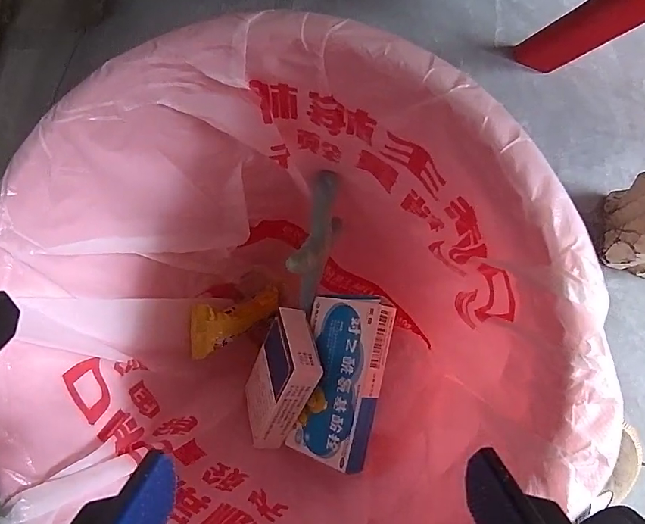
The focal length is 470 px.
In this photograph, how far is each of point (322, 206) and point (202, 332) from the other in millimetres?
126

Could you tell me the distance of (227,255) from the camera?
0.338 meters

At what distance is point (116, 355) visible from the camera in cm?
25.4

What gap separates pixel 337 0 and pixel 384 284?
340 mm

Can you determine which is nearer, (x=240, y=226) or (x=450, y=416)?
(x=450, y=416)

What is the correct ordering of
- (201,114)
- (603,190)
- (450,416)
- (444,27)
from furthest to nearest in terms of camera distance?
(444,27)
(603,190)
(450,416)
(201,114)

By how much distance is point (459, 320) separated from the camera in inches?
8.92

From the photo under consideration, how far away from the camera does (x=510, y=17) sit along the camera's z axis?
1.381ft

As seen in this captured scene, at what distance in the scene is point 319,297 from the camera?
321 millimetres

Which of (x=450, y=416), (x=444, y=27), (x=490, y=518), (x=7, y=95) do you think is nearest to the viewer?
(x=490, y=518)

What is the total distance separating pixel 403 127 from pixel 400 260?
0.121m

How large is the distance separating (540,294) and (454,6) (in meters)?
0.417

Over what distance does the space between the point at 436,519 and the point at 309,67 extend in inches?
7.38

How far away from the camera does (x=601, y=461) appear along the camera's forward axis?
116 millimetres

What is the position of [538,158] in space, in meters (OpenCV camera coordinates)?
(0.066, -0.034, 0.131)

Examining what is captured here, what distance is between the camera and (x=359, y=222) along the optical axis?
296 mm

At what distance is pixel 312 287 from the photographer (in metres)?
0.322

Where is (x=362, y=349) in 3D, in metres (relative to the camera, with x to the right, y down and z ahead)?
(0.025, 0.054, 0.285)

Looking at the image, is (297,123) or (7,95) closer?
(297,123)

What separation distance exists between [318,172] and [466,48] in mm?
274

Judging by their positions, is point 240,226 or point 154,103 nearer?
point 154,103

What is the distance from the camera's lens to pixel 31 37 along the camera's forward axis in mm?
543

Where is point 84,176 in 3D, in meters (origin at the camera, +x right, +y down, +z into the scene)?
(-0.111, -0.044, 0.198)
